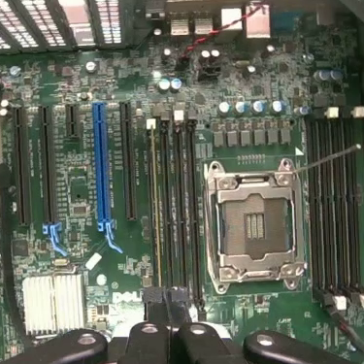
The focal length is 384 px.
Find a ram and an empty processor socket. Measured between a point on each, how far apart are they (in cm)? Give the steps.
Ram: pixel (154, 205), depth ≈ 29.4 cm
Empty processor socket: pixel (255, 225), depth ≈ 29.6 cm
Offset in the image plane ≈ 8.0 cm
Depth offset = 29.6 − 29.4 = 0.2 cm
Straight-line distance = √(offset in the image plane² + depth offset²) = √(8.0² + 0.2²) = 8.0 cm
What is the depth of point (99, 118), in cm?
28.9
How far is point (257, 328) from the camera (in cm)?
29.8
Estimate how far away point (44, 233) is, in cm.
28.1
